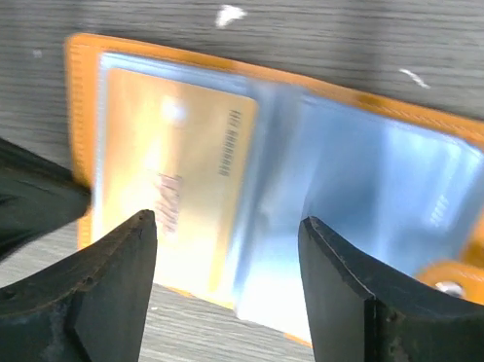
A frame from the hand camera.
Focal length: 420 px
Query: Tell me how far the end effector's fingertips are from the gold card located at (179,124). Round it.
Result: About 4 cm from the gold card located at (179,124).
